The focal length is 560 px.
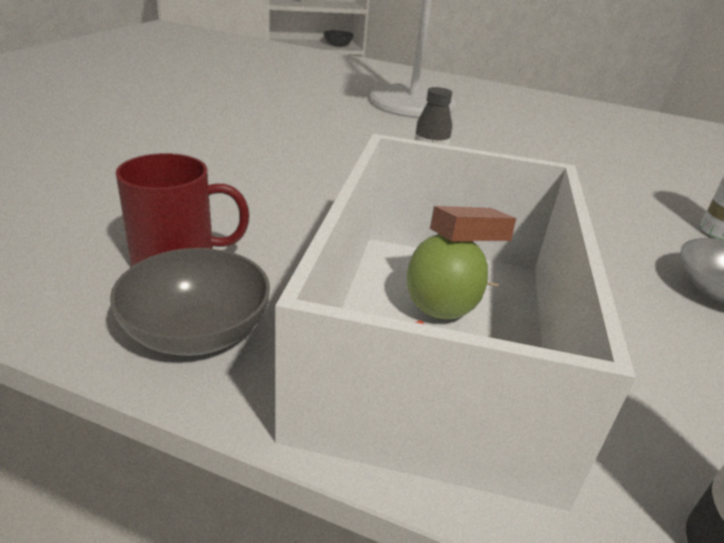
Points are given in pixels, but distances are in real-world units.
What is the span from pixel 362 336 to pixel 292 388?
0.068m

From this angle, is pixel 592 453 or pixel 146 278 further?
pixel 146 278

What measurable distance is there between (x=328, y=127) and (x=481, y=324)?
1.706ft

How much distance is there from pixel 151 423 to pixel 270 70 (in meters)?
0.937

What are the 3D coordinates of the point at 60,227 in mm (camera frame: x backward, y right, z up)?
(-597, -319, 46)

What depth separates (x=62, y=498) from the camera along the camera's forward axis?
106.4 centimetres

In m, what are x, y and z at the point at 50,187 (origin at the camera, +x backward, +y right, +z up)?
(-0.668, -0.369, 0.099)

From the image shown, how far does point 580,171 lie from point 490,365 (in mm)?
633

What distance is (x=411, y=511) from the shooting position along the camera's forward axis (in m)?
0.356

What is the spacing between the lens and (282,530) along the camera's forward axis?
1049 mm

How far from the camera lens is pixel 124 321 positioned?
418 millimetres

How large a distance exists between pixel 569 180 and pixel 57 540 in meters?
1.036

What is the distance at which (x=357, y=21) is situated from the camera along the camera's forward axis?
2.302m

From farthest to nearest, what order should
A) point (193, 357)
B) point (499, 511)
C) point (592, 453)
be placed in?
point (193, 357)
point (499, 511)
point (592, 453)

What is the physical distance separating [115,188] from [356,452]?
475 millimetres

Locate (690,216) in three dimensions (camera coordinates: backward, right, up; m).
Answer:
(-0.756, 0.441, 0.073)

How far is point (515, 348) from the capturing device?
31.1 cm

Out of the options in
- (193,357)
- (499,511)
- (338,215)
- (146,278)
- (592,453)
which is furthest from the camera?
(146,278)

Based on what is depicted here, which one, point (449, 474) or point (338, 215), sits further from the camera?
point (338, 215)

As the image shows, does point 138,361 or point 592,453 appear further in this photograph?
point 138,361

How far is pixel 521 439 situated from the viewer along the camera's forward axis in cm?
34.1

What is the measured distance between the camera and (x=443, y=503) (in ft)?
1.191

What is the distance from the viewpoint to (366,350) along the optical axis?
1.078ft
